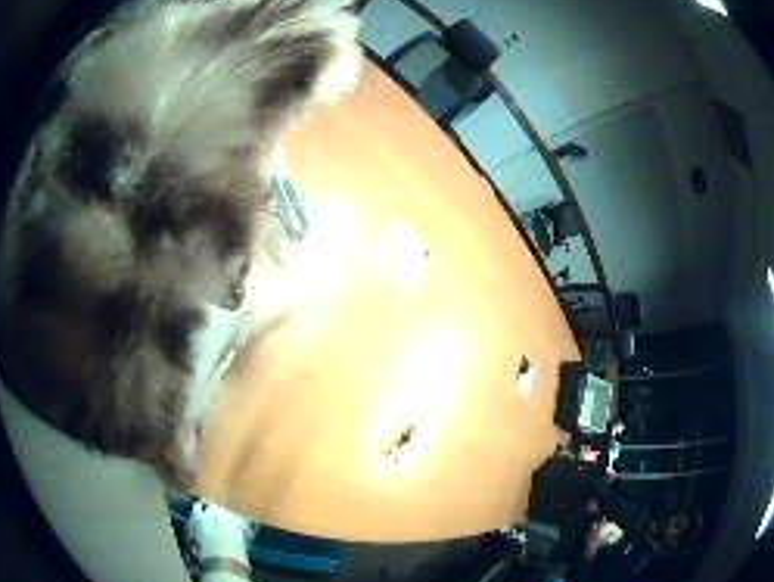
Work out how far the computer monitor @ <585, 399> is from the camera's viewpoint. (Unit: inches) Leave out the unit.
45.3
